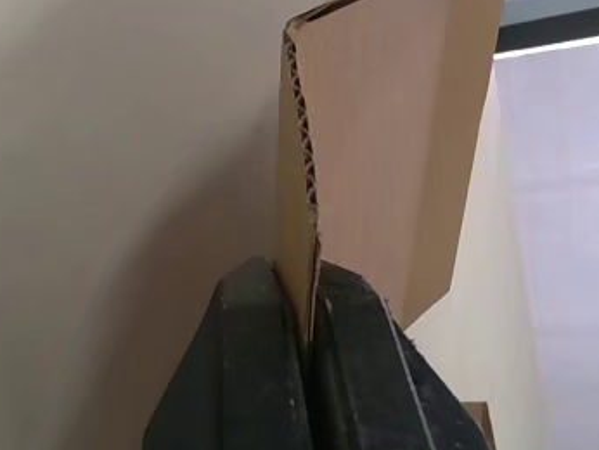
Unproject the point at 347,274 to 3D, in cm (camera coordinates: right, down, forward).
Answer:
(0.6, 0.6, 8.3)

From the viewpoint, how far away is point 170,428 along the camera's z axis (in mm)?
63

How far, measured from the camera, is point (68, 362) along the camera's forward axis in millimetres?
111

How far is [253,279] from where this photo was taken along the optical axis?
81 millimetres

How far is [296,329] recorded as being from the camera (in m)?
0.076

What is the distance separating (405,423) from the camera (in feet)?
0.207

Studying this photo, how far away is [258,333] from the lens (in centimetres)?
7.1

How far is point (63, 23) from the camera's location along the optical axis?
119mm

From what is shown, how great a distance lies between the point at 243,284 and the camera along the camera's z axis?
0.080 meters

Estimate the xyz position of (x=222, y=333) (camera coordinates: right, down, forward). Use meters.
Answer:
(-0.008, 0.011, 0.071)

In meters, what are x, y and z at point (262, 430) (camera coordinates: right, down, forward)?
(-0.003, 0.018, 0.061)

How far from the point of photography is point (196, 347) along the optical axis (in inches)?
2.81

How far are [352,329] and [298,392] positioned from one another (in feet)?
0.036
